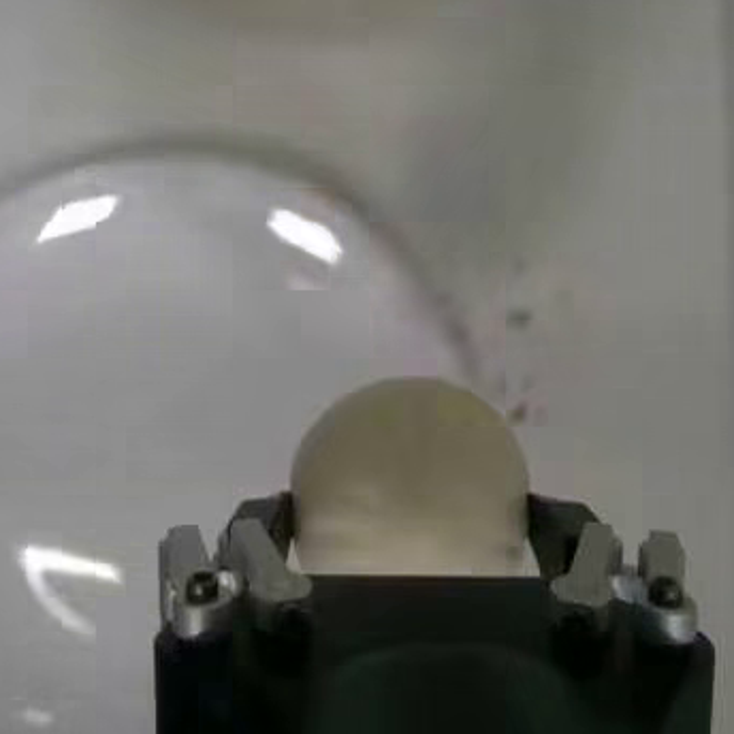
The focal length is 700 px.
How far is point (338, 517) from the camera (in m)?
0.210
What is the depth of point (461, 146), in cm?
42.0
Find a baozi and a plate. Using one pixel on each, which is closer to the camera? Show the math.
Baozi: pixel (406, 476), depth ≈ 21.1 cm
Plate: pixel (69, 483), depth ≈ 36.8 cm
Compare the depths: 21.1 < 36.8
Closer: baozi
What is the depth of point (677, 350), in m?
0.439
